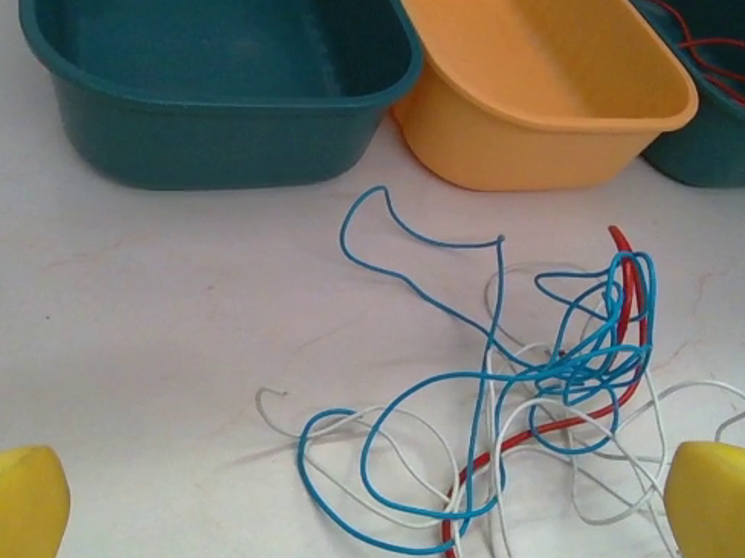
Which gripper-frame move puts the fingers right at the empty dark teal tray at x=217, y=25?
Left: 0.083 m / up: 0.041 m / forward: 0.297 m.
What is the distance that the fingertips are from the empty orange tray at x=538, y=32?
Approximately 0.405 m.
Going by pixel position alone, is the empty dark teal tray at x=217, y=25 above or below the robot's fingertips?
Above.
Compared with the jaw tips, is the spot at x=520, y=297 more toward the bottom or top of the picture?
Top.
